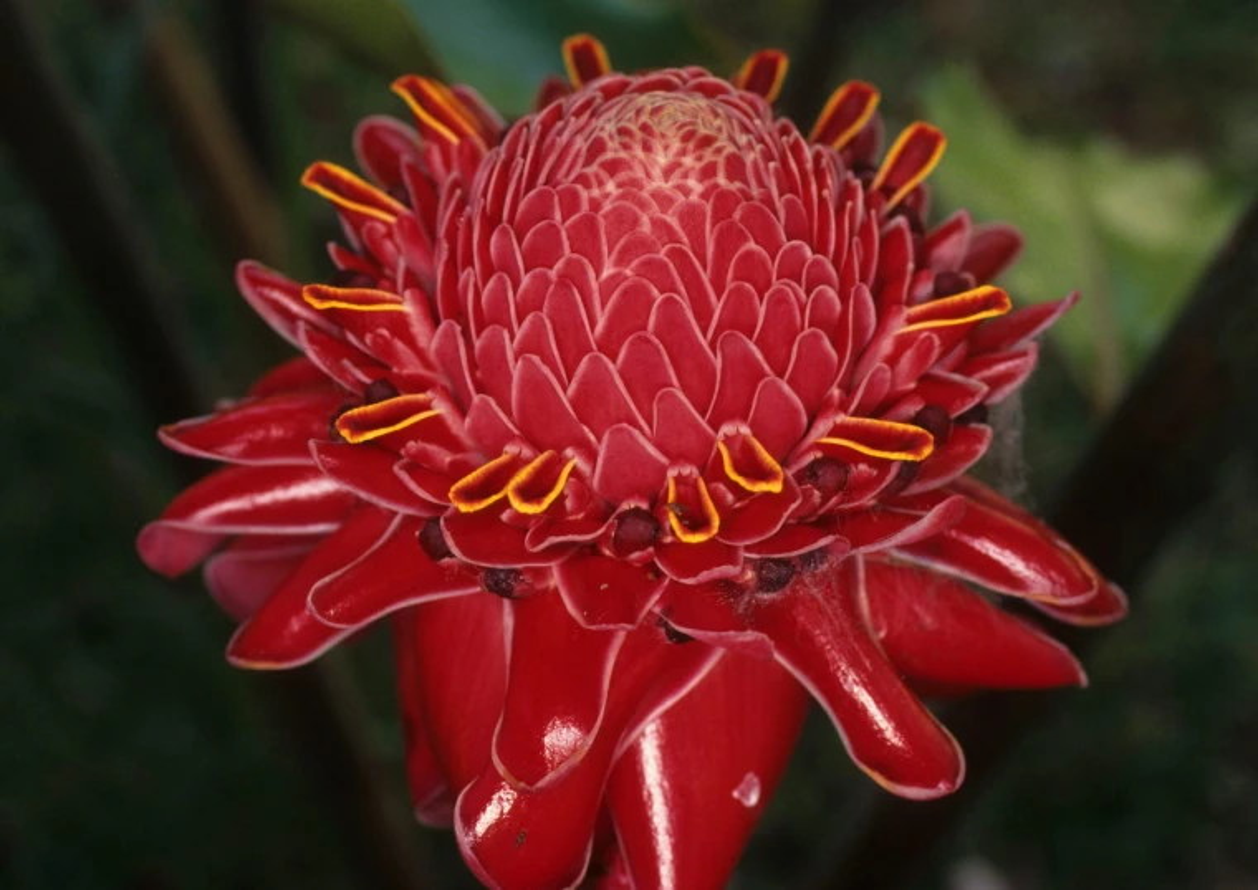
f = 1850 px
depth reading for the red petal at column 859, row 687: 8.5 inches
sensor-to-pixel column 575, row 722 distance: 8.3 inches
pixel column 492, row 356 depth from viewpoint: 8.8 inches
